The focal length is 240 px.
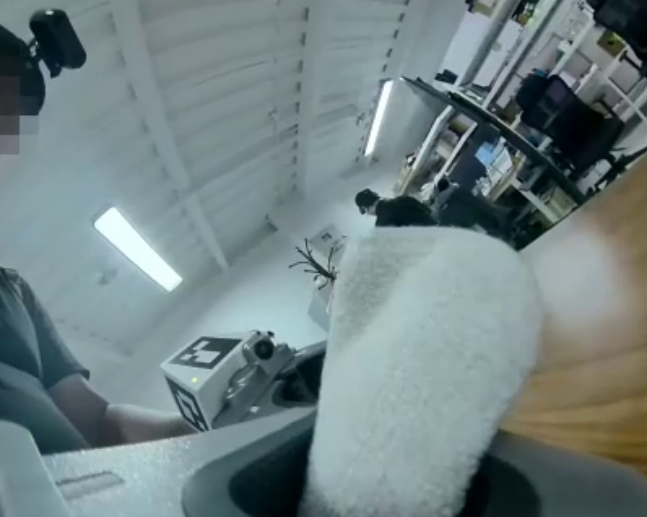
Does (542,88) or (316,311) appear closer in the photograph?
(542,88)

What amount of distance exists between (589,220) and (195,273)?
362.3 centimetres

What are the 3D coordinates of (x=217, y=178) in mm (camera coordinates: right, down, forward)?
(-1029, -778, 2300)

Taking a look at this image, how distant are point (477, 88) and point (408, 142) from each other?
60.38 inches

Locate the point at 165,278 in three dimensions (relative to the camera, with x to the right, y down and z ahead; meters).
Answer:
(-1.475, 0.157, 2.132)

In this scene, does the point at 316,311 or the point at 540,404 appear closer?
the point at 540,404

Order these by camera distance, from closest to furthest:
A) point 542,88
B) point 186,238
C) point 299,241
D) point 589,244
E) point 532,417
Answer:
point 532,417 < point 589,244 < point 542,88 < point 186,238 < point 299,241

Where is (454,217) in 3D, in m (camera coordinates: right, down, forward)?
(1.289, -0.442, 2.226)

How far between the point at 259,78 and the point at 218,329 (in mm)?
2681

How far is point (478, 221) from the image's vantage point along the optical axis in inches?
82.60

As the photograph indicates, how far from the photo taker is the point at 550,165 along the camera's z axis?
4.054 ft

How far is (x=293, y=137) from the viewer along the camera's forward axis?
284.8 cm

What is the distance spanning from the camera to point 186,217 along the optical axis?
2.473 metres

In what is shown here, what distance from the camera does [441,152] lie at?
3.281 m

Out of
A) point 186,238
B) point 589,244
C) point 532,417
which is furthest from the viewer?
point 186,238

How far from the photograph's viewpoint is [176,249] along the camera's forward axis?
2644 millimetres

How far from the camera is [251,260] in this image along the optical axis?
3.381 meters

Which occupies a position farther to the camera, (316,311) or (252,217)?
(252,217)

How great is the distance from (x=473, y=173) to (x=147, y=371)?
4642 mm

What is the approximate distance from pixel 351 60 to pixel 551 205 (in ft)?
9.020

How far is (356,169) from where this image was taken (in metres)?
4.229

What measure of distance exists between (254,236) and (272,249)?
14.20 inches

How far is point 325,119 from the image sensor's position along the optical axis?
2.958 m
